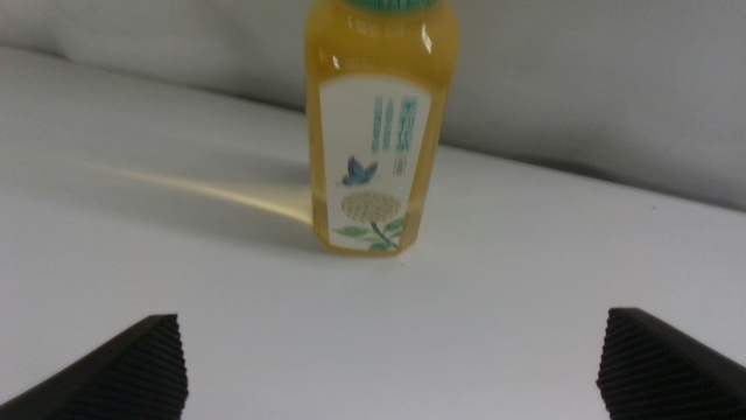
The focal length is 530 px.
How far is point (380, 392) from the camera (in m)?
0.258
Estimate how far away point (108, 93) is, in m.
0.374
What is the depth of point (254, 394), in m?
0.252
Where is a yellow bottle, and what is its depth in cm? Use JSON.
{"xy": [381, 42], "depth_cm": 19.6}
